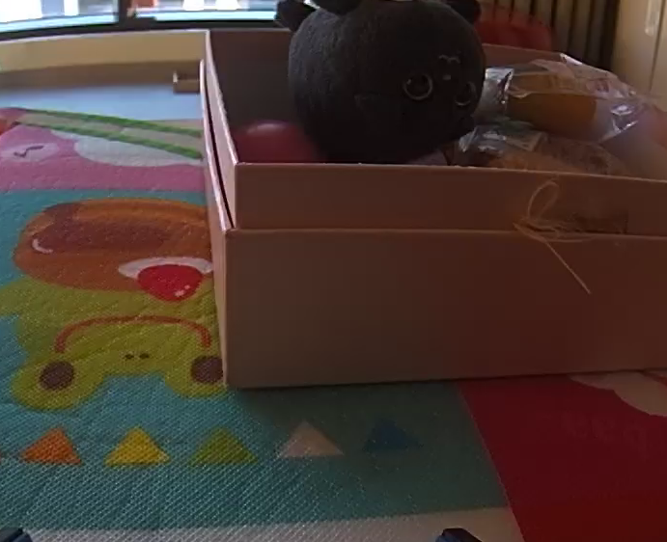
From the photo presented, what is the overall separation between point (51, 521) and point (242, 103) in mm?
243

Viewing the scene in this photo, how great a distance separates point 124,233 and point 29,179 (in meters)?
0.081

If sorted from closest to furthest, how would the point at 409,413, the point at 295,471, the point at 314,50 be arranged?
the point at 295,471 → the point at 409,413 → the point at 314,50

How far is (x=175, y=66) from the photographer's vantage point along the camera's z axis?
2.543 metres

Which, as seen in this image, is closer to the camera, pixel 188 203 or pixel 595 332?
pixel 595 332

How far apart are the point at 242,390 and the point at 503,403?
0.255ft

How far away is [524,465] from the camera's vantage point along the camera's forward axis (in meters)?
0.190

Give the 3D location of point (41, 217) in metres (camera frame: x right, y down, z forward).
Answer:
(-0.123, -0.025, 0.293)

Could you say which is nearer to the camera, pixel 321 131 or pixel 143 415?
pixel 143 415

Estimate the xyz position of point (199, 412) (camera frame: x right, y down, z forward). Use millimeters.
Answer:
(-37, 39, 197)

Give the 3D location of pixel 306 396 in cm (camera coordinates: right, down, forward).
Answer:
(-0.8, 3.6, 20.7)

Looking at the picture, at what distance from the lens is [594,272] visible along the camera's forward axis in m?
0.207

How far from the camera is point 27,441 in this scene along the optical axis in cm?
17.8

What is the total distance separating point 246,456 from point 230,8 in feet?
8.825

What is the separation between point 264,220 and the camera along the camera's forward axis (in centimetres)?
18.4

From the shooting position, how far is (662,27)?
0.851 meters

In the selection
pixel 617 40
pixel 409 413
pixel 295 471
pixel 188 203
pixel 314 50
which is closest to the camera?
pixel 295 471

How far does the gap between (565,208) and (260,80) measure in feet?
0.632

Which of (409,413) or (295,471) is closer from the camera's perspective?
(295,471)

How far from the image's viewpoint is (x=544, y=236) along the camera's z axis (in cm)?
19.7

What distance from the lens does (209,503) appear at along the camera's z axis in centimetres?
16.8

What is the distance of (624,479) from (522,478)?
32 mm

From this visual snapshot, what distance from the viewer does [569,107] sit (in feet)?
0.975
